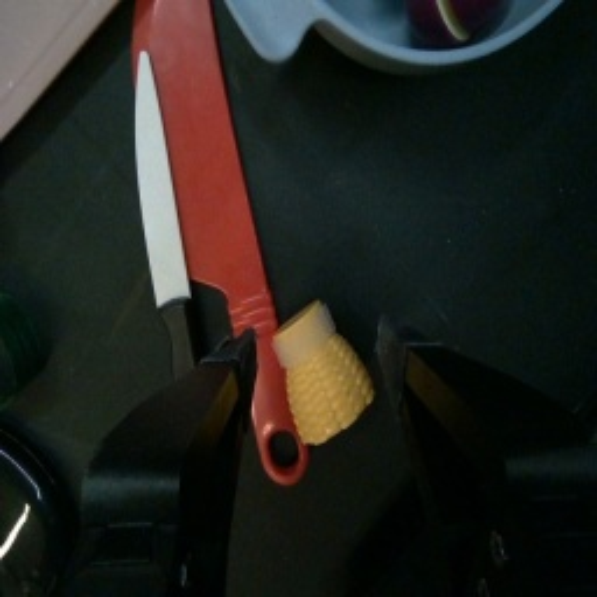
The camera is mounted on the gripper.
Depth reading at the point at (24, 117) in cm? 14.9
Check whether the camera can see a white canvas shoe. no
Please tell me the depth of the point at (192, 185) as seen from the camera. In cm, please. 15.2
